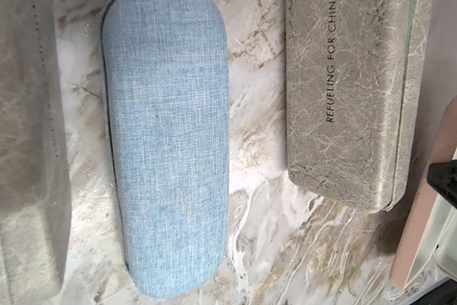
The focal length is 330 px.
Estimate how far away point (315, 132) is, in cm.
20.6
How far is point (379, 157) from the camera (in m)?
0.179
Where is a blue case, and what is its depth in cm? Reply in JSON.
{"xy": [161, 22], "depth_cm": 14.6}
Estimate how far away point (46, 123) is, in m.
0.131
